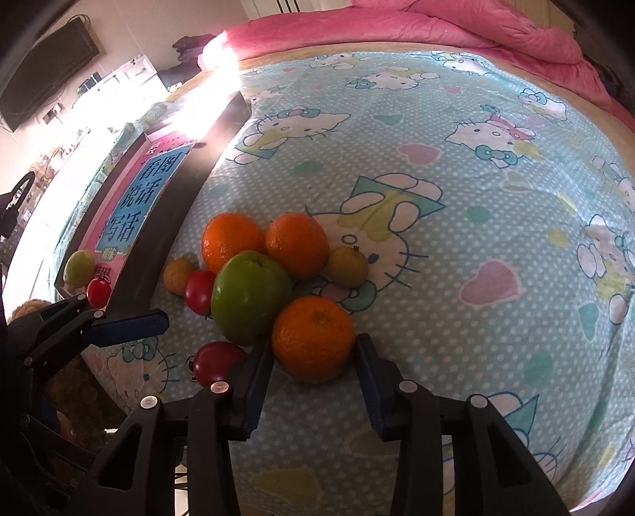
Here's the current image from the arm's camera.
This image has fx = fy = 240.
> Estimate depth: pixel column 393, row 318. Give it in inches. Digits only.
4.7
> From the camera, how far is pixel column 344, row 383 in inches? Digits only.
4.3
> Would you say pixel column 489, row 365 lies more than 5.1 inches from where the camera is? Answer yes or no.
no
> pixel column 180, row 415 further than 6 inches from cam
Answer yes or no.
no
> From where the camera is, is pixel column 369, row 466 the more distant one compared to pixel column 289, row 100? Answer yes or no.
no
